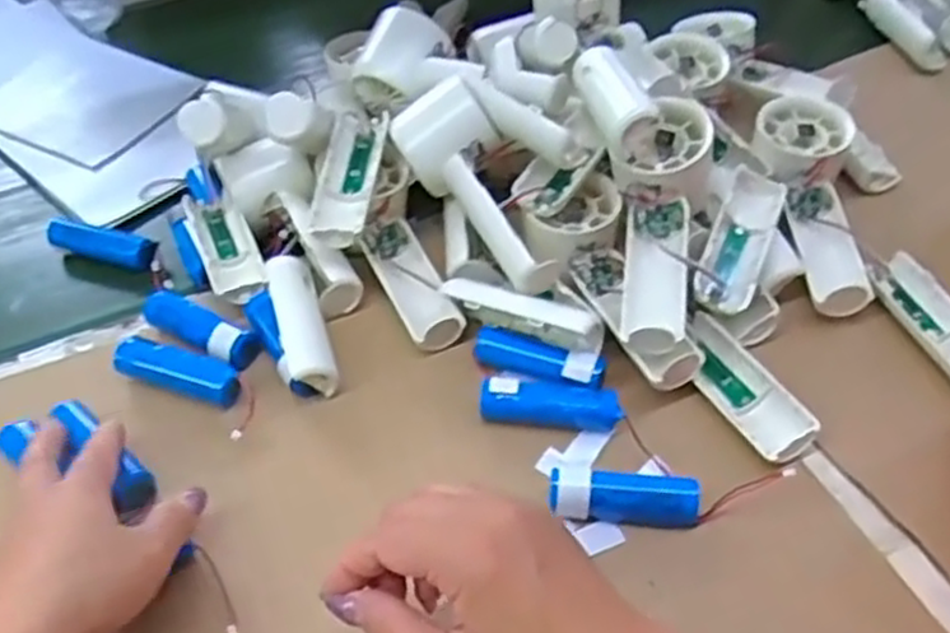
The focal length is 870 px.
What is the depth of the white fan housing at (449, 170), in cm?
51.7
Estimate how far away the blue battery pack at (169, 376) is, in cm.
49.9
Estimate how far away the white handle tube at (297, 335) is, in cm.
51.3
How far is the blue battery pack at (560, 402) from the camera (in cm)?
47.2
